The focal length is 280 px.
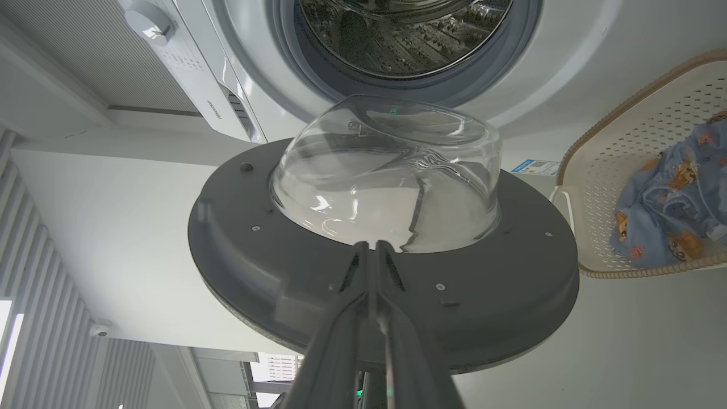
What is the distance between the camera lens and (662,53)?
1.055 ft

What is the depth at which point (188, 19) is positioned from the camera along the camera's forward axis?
35.1cm

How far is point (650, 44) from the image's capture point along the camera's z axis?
12.57 inches
